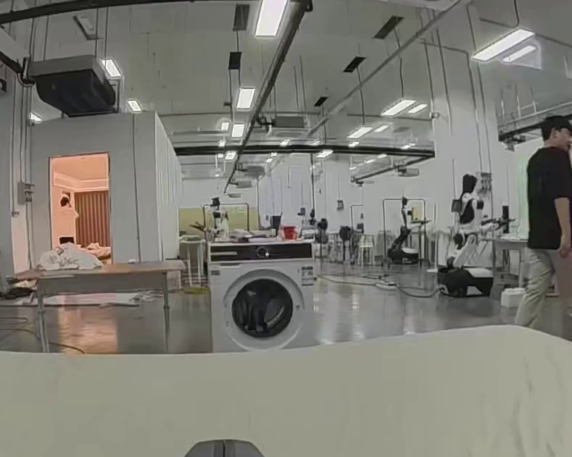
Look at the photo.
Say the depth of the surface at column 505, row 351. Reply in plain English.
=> Maybe 106.6 centimeters.
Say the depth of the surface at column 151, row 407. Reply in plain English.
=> Maybe 75.2 centimeters.
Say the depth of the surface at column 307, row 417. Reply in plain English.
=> Maybe 73.3 centimeters.
